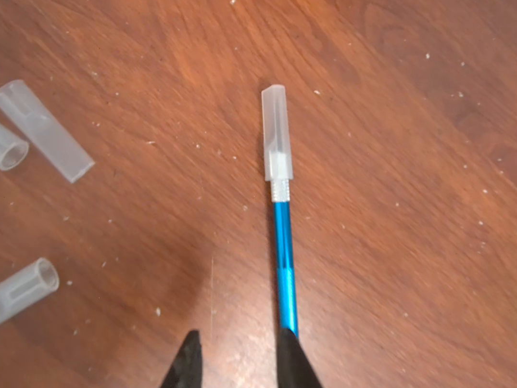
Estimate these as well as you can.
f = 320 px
distance camera the translucent protective cap located at (14, 97)
[millimeters] Answer in JSON. Answer: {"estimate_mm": 130}
lateral delta fingertips to the translucent protective cap located at (14, 97)
[millimeters] Answer in JSON. Positive means right. Answer: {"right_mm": -91}
Using the camera on my hand, how far up or down is the translucent protective cap located at (14, 97) from where I point in millimeters? Answer in JSON. Count down as positive. Answer: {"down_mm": -49}
